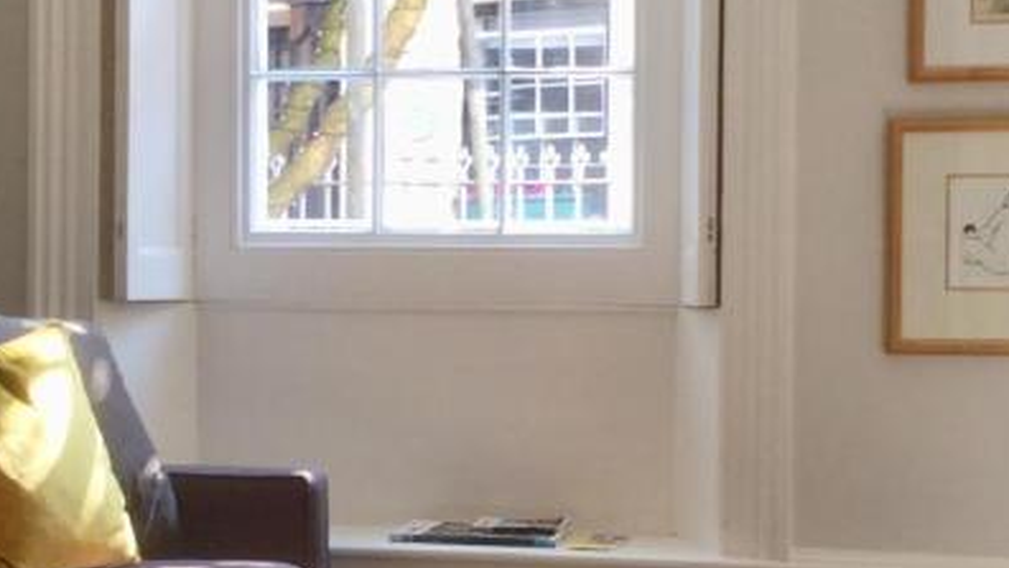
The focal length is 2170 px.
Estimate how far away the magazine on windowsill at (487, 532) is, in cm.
469.1
